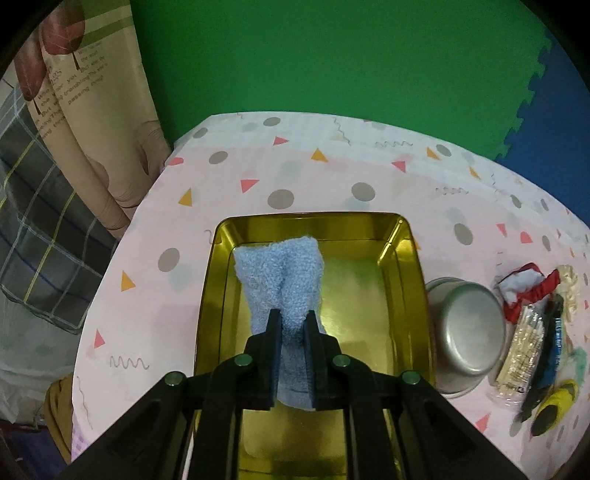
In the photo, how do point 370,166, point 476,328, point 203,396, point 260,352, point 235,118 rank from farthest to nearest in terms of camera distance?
point 235,118, point 370,166, point 476,328, point 260,352, point 203,396

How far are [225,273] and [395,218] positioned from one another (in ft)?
0.540

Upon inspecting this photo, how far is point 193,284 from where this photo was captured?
0.225m

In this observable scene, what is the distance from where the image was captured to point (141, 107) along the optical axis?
0.310 metres

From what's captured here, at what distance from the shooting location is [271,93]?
35.4 centimetres

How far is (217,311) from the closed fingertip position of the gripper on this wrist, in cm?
8.5

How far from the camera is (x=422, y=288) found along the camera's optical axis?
156mm

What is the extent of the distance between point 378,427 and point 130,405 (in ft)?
0.867

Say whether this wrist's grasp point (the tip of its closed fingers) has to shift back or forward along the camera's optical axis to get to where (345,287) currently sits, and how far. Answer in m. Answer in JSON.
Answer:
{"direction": "forward", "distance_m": 0.082}

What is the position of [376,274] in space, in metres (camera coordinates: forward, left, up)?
(0.215, -0.085, -0.020)

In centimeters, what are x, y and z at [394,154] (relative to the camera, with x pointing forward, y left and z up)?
(29.8, -15.9, 15.5)

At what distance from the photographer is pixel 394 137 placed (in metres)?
0.319

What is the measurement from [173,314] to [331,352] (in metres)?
0.193

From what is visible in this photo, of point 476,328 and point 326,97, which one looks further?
point 326,97

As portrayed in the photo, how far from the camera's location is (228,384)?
0.062m

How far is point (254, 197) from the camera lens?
0.896ft

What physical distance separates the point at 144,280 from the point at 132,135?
11.90 inches

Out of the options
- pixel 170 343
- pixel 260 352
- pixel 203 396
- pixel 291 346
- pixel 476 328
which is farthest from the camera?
pixel 170 343

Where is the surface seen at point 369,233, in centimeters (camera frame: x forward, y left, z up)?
(21.4, -7.7, 2.1)

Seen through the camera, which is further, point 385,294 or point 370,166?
point 370,166

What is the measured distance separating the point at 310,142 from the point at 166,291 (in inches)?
11.44

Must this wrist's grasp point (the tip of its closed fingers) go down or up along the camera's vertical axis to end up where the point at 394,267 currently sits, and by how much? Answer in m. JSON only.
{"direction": "up", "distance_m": 0.023}

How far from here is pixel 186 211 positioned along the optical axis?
27.5cm

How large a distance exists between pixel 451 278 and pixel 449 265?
0.061 ft

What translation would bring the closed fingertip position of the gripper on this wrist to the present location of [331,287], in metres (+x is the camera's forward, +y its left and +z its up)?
(0.083, -0.039, 0.004)

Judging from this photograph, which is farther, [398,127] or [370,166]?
[398,127]

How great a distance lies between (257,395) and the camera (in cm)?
6.2
